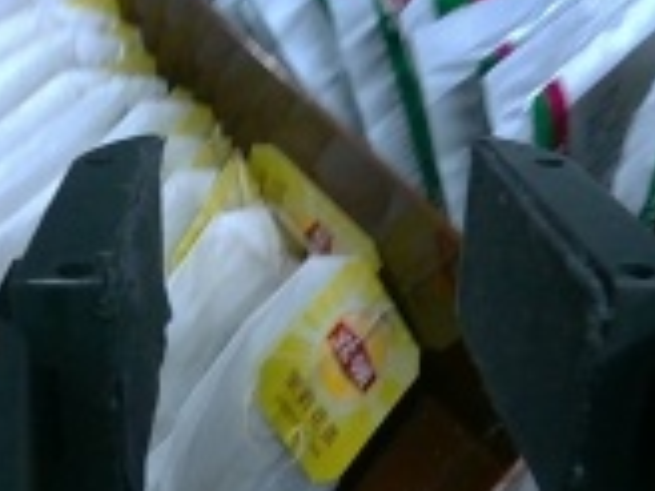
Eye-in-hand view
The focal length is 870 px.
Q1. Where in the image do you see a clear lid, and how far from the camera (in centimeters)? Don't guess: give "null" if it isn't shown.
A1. null

